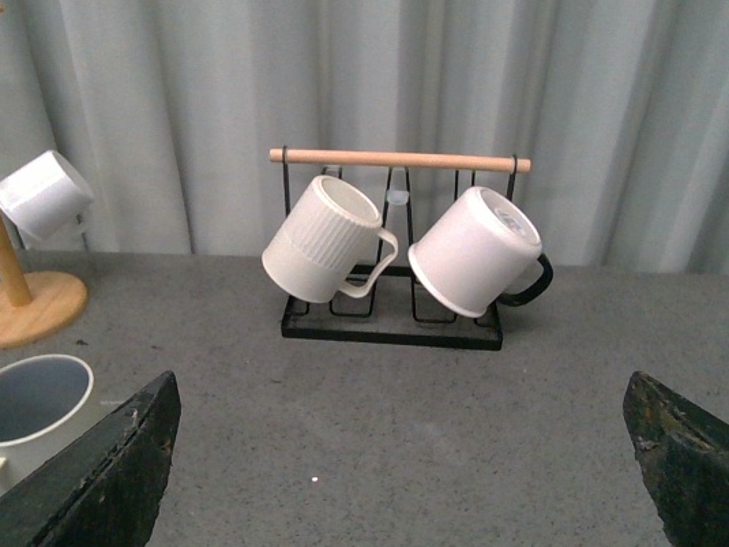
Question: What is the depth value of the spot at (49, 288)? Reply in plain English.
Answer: The estimated depth of the spot at (49, 288) from the camera is 61.2 cm.

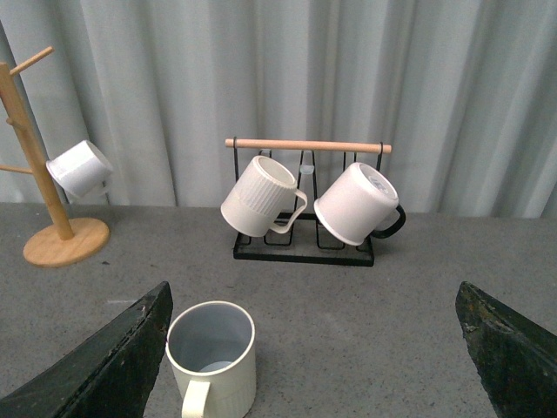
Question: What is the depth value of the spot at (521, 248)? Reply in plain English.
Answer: The estimated depth of the spot at (521, 248) from the camera is 59.0 cm.

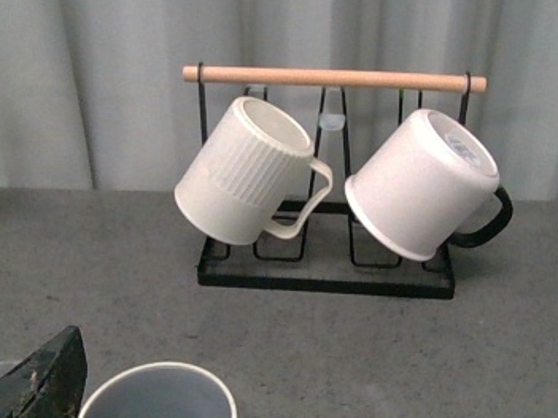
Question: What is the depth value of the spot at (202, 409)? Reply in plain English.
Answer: The estimated depth of the spot at (202, 409) from the camera is 36.4 cm.

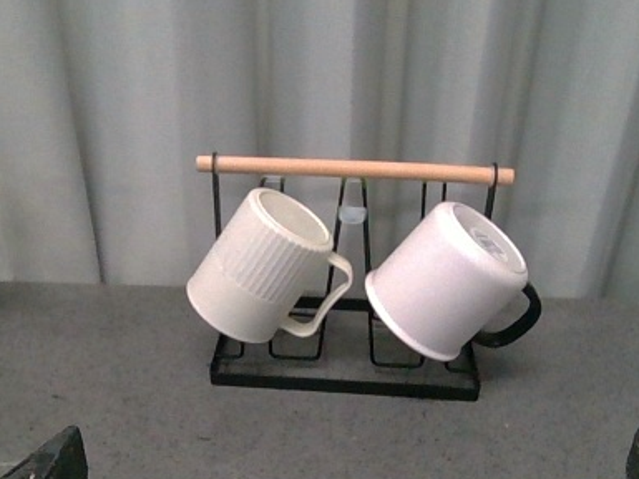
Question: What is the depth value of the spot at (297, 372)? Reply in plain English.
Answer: The estimated depth of the spot at (297, 372) from the camera is 56.2 cm.

